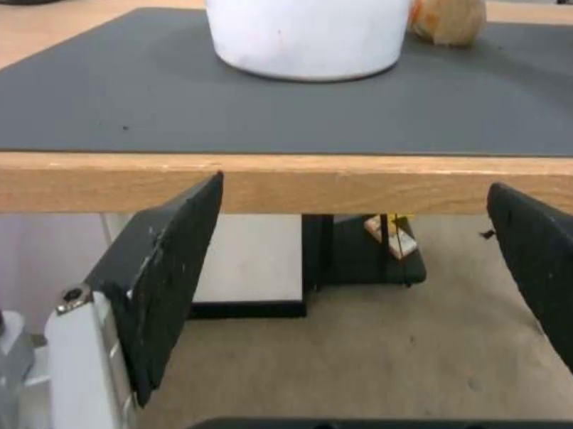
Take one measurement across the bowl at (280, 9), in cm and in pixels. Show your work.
Real size ≈ 18.5 cm
Edges: (205, 9), (409, 9)
Size in pixels = 409 - 205 = 204 px
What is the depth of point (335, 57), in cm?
29.3
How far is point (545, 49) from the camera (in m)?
0.431
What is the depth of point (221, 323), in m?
1.135
